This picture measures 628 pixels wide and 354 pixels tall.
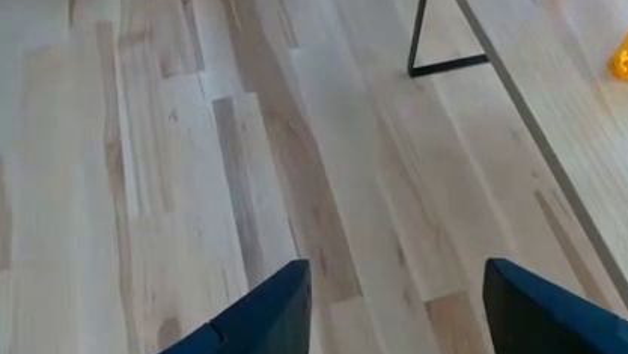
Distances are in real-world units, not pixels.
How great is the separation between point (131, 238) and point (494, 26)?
33.2 cm

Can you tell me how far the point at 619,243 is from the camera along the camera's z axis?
0.25 meters

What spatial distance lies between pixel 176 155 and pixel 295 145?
10.9 centimetres

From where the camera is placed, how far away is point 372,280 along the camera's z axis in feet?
1.30

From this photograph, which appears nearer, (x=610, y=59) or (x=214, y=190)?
(x=610, y=59)

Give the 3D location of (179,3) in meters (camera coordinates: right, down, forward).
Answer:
(-0.147, -0.192, 0.564)

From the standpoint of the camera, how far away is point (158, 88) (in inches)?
19.83

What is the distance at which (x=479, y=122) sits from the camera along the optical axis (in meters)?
0.47

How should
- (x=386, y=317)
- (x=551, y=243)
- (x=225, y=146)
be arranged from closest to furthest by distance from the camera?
(x=386, y=317) → (x=551, y=243) → (x=225, y=146)

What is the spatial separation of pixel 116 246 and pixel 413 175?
0.864 feet

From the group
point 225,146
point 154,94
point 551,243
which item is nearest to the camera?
point 551,243

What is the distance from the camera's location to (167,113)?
1.598ft

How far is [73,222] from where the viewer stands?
43.1 centimetres

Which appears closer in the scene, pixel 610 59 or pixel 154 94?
pixel 610 59

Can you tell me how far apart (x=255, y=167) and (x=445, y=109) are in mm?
196

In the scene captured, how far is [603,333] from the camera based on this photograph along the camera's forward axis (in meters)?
0.07

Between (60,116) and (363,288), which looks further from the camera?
(60,116)

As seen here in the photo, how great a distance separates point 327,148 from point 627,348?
406 mm

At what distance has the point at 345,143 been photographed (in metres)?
0.47

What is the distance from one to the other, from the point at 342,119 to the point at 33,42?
33.4 centimetres

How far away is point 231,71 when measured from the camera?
0.51m

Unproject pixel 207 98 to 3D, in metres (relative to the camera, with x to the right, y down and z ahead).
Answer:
(-0.104, -0.077, 0.496)

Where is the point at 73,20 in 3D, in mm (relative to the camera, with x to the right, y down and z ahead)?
(-257, -168, 554)
